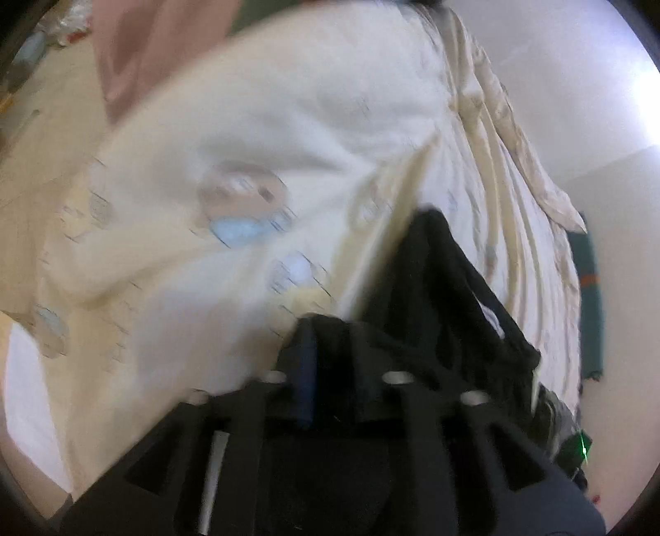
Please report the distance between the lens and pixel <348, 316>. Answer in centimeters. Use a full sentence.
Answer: Pixel <348, 316> sits 16.5 centimeters from the camera.
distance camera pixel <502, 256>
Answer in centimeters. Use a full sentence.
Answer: From the lens, pixel <502, 256> is about 36.0 centimeters away.
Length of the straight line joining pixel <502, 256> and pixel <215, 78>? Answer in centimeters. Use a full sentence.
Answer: The real-world distance between pixel <502, 256> and pixel <215, 78> is approximately 44.8 centimeters.
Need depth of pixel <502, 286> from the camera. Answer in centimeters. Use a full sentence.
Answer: From the viewpoint of this photo, pixel <502, 286> is 34.3 centimeters away.
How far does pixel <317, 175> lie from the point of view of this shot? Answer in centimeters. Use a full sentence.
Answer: From where the picture was taken, pixel <317, 175> is about 14.9 centimeters away.
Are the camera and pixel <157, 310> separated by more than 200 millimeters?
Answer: no
